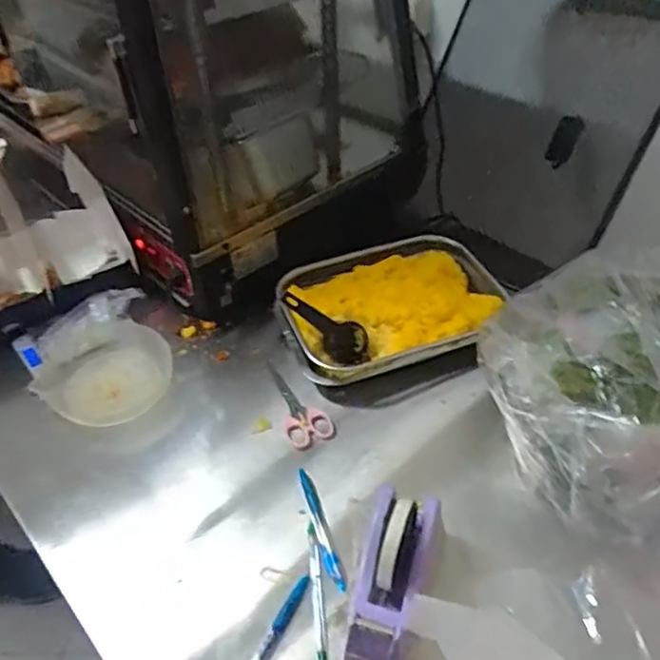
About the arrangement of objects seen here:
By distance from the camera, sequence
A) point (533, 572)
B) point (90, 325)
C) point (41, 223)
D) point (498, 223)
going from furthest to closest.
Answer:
point (498, 223) > point (41, 223) > point (90, 325) > point (533, 572)

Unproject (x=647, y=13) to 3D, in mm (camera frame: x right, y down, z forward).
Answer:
(502, -500, 966)

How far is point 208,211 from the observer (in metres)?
0.99

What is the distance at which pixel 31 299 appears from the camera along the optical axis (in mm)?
863

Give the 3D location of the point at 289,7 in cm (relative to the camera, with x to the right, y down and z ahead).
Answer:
(-4.8, -38.6, 73.0)

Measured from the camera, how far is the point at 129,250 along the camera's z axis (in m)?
0.89

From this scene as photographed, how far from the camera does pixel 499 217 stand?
1.29 meters

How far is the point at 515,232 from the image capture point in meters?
1.31

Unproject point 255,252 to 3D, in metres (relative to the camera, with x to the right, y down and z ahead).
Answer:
(-0.108, -0.112, 0.882)

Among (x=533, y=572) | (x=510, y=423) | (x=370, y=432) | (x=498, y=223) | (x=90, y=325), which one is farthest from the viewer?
(x=498, y=223)

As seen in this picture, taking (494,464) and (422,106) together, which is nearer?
(494,464)

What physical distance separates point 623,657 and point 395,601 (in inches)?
8.35

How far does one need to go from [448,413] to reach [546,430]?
0.16 m

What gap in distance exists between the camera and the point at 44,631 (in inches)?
52.30

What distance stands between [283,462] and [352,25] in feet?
2.00

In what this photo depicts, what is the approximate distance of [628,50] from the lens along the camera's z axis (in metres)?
1.02

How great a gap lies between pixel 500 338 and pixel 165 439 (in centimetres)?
42.0

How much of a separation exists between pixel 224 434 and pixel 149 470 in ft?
0.33

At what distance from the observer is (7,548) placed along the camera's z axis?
128.7cm

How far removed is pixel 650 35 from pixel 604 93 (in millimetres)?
114

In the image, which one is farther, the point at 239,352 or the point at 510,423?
the point at 239,352

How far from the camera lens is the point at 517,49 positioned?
1019 mm

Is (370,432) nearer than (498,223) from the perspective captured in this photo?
Yes
